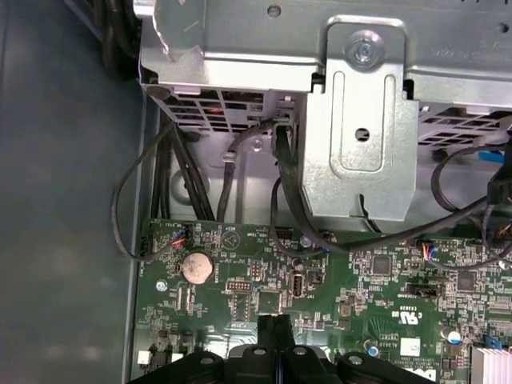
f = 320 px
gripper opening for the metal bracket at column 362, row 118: 4.7 cm
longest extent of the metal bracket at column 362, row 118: 8.5 cm
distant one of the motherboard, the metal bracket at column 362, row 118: The motherboard
